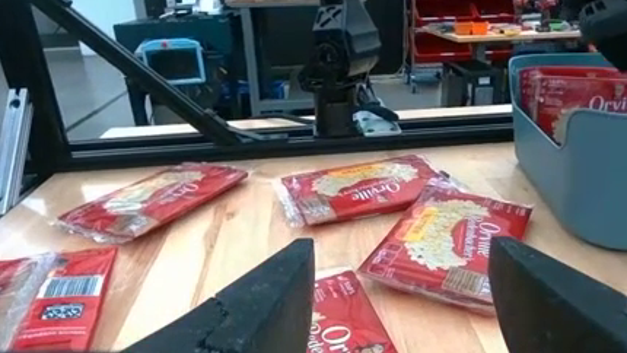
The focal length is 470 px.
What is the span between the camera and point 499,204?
413 millimetres

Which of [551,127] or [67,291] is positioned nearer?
[67,291]

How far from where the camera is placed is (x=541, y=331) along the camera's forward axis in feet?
0.257

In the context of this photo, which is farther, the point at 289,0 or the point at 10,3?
the point at 289,0

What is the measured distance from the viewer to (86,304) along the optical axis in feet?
1.113

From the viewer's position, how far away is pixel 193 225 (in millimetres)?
455

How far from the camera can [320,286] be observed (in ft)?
1.072

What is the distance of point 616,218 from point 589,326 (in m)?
0.340

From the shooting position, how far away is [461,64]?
2.861m

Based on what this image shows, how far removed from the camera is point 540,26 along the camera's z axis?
2.782 meters

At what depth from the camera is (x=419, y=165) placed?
1.683ft

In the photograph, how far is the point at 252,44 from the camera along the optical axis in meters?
2.567

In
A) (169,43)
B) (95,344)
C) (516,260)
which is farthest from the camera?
(169,43)

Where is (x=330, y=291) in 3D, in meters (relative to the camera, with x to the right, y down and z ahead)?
(0.012, 0.078, 0.323)

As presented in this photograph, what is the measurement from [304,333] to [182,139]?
1.869 feet

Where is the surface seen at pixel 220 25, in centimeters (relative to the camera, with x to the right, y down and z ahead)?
(-45.5, -75.3, 238.9)

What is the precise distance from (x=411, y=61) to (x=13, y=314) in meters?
3.565

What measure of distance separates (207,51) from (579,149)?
231.7 centimetres

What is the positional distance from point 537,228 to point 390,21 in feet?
12.043

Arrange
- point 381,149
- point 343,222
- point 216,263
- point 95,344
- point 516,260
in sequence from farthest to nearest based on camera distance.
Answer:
point 381,149 > point 343,222 > point 216,263 > point 95,344 > point 516,260

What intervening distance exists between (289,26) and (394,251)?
9.257ft

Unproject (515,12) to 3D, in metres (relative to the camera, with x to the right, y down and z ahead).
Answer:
(1.371, -1.114, 3.075)

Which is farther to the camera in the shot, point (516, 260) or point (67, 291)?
point (67, 291)
